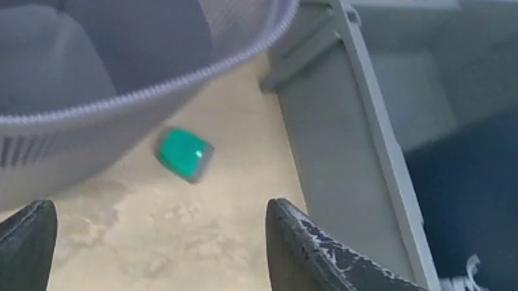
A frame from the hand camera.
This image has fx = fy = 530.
How long is a straight line from the fingertips to the green block?
(A) 34.4 inches (B) 7.3 inches (C) 3.3 inches (D) 15.8 inches

D

For alignment with the grey tray located at (377, 105), what lateral step should the arm take?
(A) right: 7.0 inches (B) left: 7.0 inches

A

How far does the arm still need to advance before the fingertips are even with the grey tray located at (377, 105)?
(A) 4.5 inches (B) 9.8 inches (C) 20.9 inches

B

